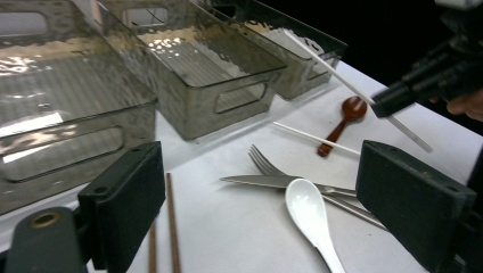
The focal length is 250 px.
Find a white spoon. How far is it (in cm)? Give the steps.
Location: (305, 206)
Edges: (297, 179), (323, 258)
Apparent size = √((323 - 297)² + (258 - 179)²) = 83 px
Real size ≈ 7.7 cm
Depth = focal length × real size / apparent size = 250 × 7.7 / 83 = 23.2 cm
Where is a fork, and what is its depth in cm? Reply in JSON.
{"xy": [265, 167], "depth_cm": 28.8}
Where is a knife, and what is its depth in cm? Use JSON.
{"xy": [273, 181], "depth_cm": 26.7}
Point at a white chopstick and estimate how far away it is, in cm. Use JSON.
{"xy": [322, 140], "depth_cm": 34.0}
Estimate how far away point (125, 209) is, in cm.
6.9
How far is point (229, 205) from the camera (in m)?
0.25
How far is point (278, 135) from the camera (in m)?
0.34
